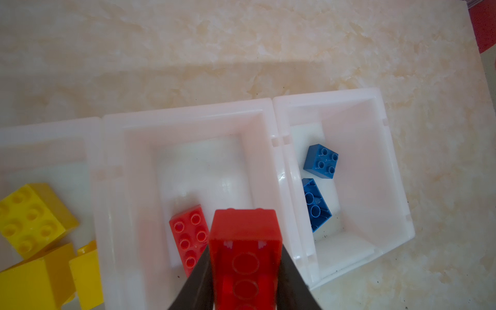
* **the blue brick at column 321, row 160 est. width:** 37 mm
* **greater camera distance (the blue brick at column 321, row 160, the small yellow brick at column 85, row 268):** the blue brick
